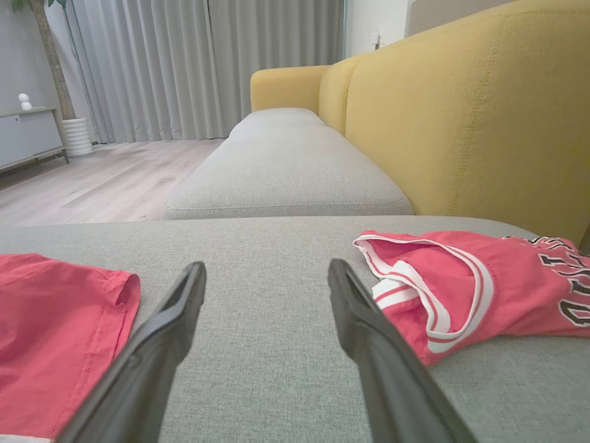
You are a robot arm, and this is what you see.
How much distance lies between the surface at [523, 137] and the yellow backrest seen at [483, 111], point to point? Measure in mm. Format: JSON
Answer:
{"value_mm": 81}
How much distance lies between the surface at [291, 403] and the surface at [21, 67], point to point? Measure in mm. Format: JSON
Answer:
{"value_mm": 3686}
How much distance lies between the surface at [370, 96] and the surface at [192, 70], point to point? Measure in mm. Format: JSON
Answer:
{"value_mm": 2996}
How much distance lies between the surface at [295, 110] and the surface at [566, 46], point to point? Measure in mm. Format: JSON
Answer:
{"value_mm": 2095}
So how far away from us is the surface at [523, 137] in this picture? Measure in mm. Format: JSON
Answer:
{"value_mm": 556}
Which object, the yellow backrest seen at [483, 111] or the surface at [192, 70], has more distance to the camera? Format: JSON
Answer:
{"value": "surface at [192, 70]"}
